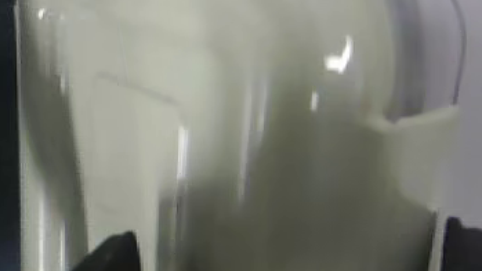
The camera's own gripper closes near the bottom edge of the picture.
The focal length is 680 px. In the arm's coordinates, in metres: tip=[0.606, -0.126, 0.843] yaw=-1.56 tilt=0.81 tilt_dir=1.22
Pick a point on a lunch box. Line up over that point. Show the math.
Lunch box: at (238, 97)
Where the gripper would land: (290, 269)
Error right in the picture ≈ 0.002 m
Error up in the picture ≈ 0.033 m
Picture right, in the arm's axes = (cos(yaw), sin(yaw)) = (cos(-1.56), sin(-1.56)) = (0.011, -1.000)
Picture up, in the arm's axes = (-sin(yaw), cos(yaw)) = (1.000, 0.011)
Move = error right × picture right + error up × picture up = 0.002 × (0.011, -1.000) + 0.033 × (1.000, 0.011) = (0.033, -0.002) m
New position = tip + move = (0.606, -0.126) + (0.033, -0.002) = (0.639, -0.128) m
Length of the move = √(0.033² + (-0.002)²) = 0.033 m
Lined up to begin with (within 0.02 m)? 0.033 ≥ 0.02, so no
